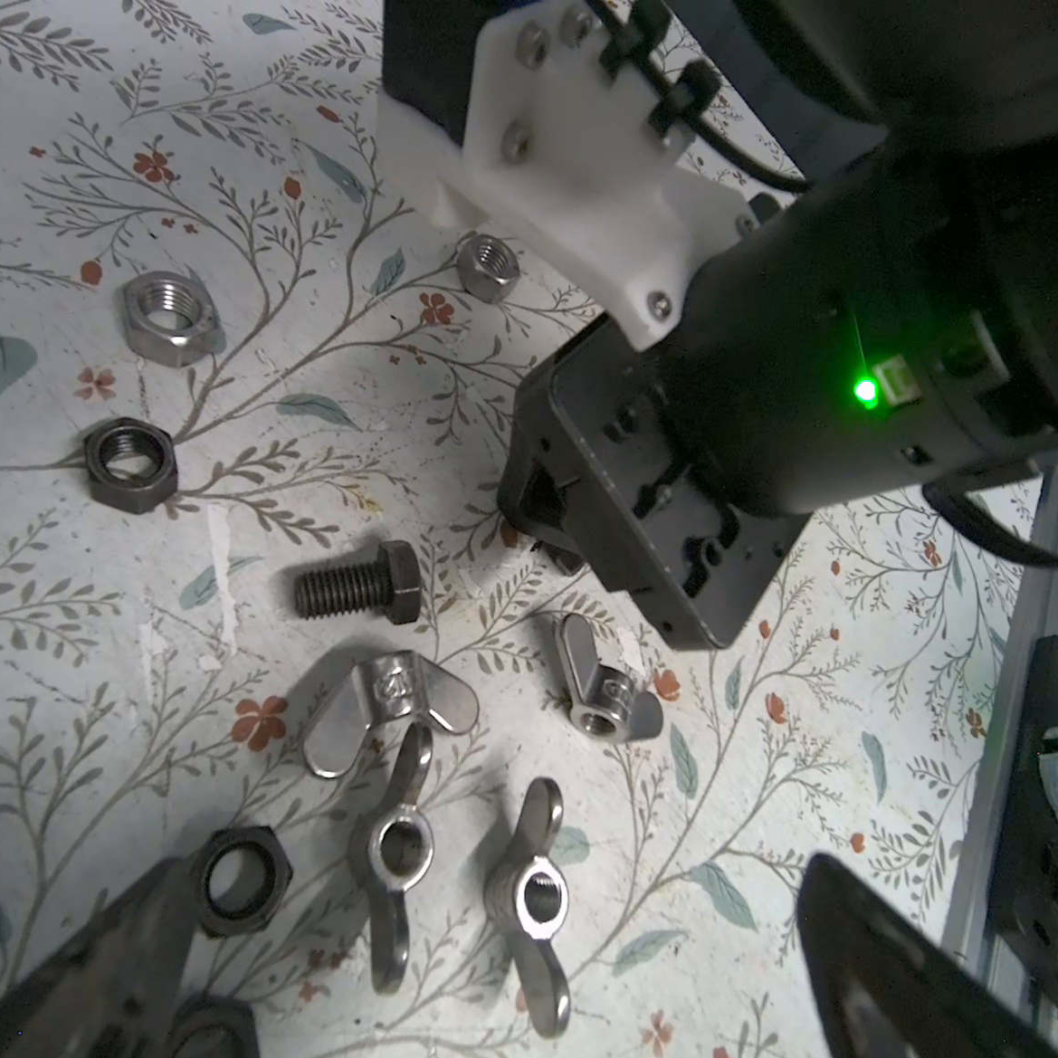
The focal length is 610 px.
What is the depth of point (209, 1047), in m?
0.13
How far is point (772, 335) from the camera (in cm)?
10.9
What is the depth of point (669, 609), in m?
0.13
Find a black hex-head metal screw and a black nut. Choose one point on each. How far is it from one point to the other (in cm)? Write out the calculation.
Black hex-head metal screw: at (334, 590), depth ≈ 17.1 cm
Black nut: at (250, 839), depth ≈ 14.0 cm
Gap across the image ≈ 5.3 cm
Depth gap = 17.1 − 14.0 = 3.1 cm
Total distance = √(gap across the image² + depth gap²) = √(5.3² + 3.1²) = 6.1 cm
